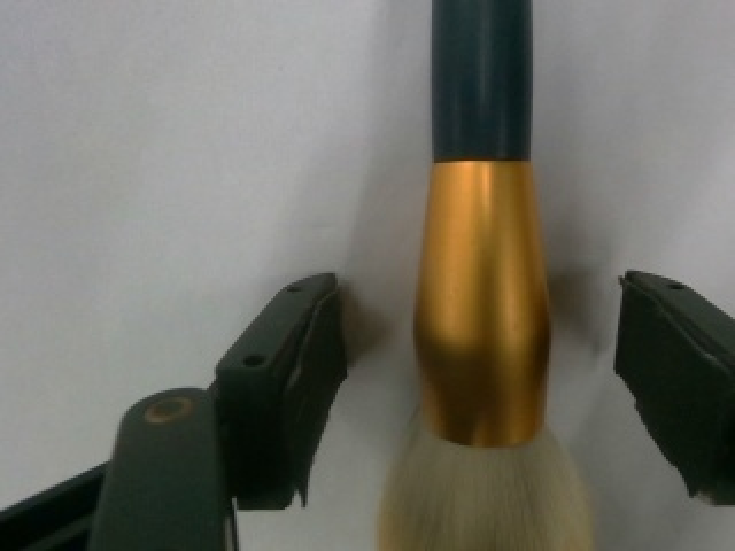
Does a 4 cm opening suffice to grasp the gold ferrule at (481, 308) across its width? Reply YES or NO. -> YES
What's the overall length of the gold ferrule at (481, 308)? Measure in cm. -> It's about 4.2 cm long.
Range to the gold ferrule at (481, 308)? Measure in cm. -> Approximately 7.7 cm.
